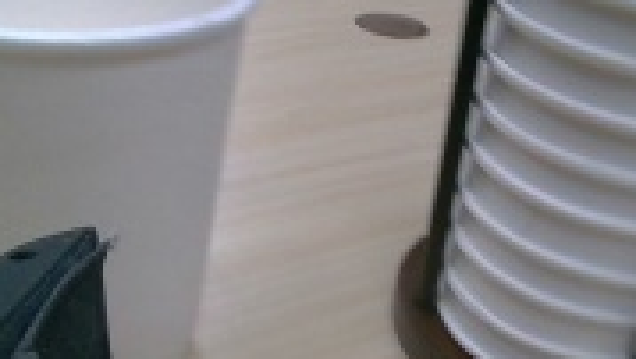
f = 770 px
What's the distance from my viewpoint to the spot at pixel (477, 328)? 217 mm.
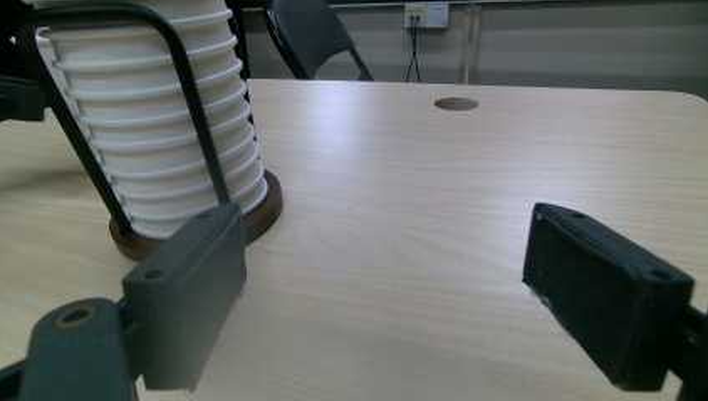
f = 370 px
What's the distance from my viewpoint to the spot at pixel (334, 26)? 1037 mm.
